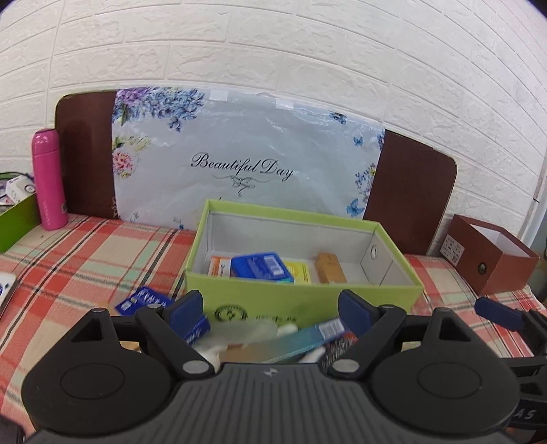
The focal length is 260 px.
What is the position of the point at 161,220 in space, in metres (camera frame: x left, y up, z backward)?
(0.205, 0.021, -0.453)

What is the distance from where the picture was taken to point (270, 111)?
373 mm

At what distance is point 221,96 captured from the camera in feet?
1.178

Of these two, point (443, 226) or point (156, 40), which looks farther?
point (443, 226)

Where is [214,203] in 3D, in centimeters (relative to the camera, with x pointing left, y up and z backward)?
(8.0, 4.1, -35.8)

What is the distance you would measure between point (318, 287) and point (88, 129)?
1.549ft

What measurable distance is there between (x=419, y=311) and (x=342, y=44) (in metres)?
0.470

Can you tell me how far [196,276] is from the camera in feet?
0.741

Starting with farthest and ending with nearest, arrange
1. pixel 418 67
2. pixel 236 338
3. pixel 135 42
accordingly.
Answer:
1. pixel 418 67
2. pixel 135 42
3. pixel 236 338

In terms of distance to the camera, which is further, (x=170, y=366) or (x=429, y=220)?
(x=429, y=220)

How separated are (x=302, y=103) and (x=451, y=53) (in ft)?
1.202

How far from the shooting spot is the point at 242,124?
0.381m

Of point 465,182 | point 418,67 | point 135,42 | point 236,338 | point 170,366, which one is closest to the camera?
point 170,366

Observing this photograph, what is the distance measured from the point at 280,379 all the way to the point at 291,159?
391mm

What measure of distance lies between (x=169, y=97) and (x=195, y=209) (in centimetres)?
20.4

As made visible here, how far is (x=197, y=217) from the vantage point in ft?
1.492

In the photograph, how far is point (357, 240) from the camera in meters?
0.406

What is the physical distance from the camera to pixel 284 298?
0.248 meters

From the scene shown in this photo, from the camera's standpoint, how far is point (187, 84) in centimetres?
36.1

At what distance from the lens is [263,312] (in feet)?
0.849

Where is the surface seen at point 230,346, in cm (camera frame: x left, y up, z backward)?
(3.9, -11.4, -23.4)

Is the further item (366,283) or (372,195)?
(372,195)

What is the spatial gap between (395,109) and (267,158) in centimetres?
26.4
